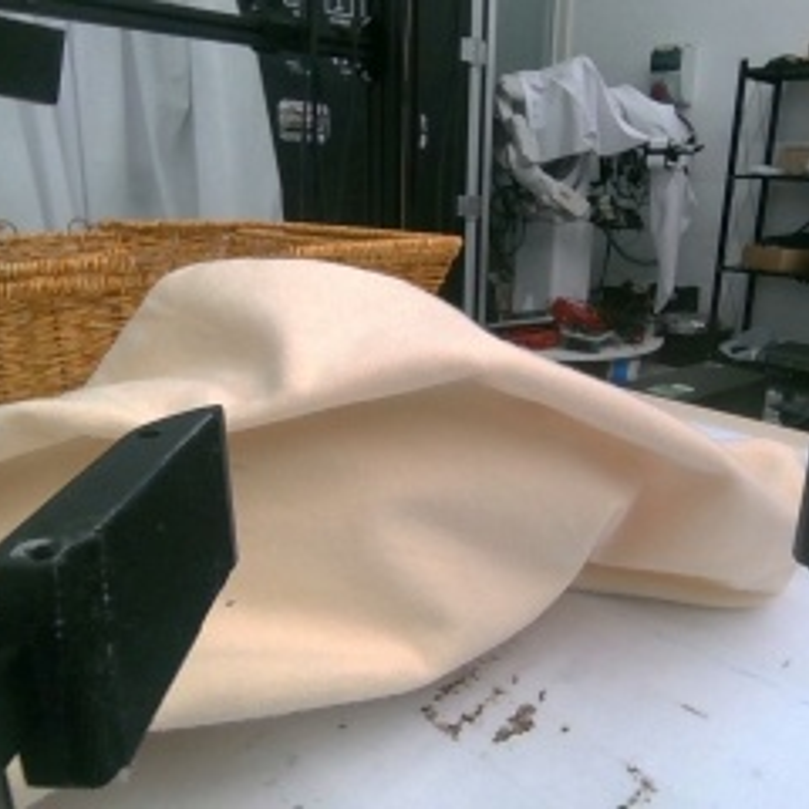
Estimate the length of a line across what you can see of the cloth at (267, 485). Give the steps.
True size ≈ 10.4 cm
Edge pixels: (264, 260), (271, 712)
Size in the image = √((271 - 264)² + (712 - 260)²) = 452 px
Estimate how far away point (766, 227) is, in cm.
299.6
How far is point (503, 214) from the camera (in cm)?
286.7
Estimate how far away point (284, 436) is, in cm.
17.8
